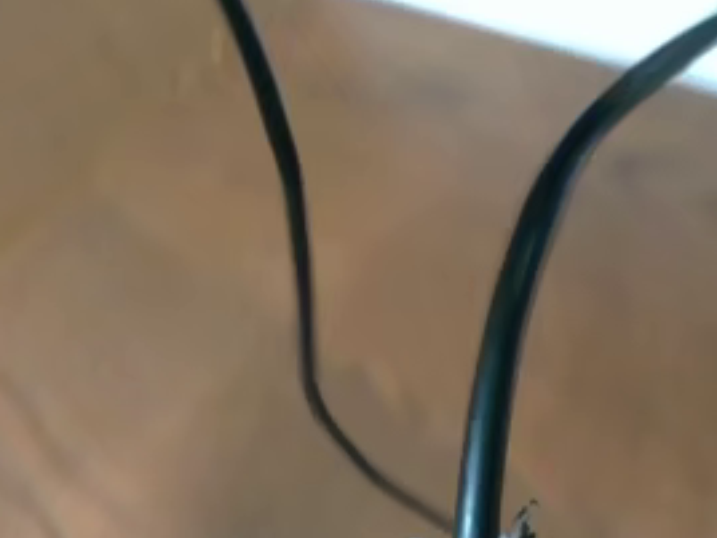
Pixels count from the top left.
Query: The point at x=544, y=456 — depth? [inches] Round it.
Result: Around 21 inches.
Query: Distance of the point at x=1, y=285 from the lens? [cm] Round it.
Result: Around 89 centimeters.
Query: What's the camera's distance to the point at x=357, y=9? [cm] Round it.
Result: Around 94 centimeters.
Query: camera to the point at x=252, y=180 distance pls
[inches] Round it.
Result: Around 33 inches.
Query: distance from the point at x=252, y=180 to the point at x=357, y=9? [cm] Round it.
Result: Around 24 centimeters.
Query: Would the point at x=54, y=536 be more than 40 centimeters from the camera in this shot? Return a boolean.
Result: True
